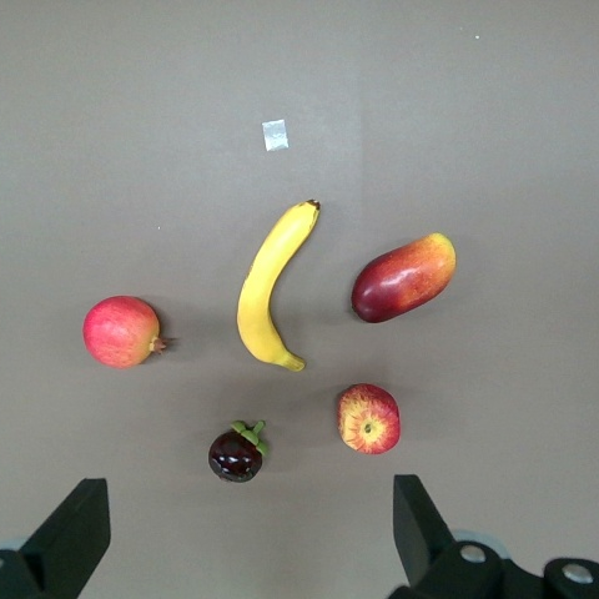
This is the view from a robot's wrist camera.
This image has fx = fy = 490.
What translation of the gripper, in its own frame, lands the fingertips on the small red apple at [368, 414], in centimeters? Right by 9.8 centimeters, down by 8.4 centimeters, forward by 33.9 centimeters.
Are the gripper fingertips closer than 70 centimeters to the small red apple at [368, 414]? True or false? True.
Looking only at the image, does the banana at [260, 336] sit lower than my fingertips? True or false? False.
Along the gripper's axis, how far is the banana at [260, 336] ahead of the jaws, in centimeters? About 36.3 centimeters.
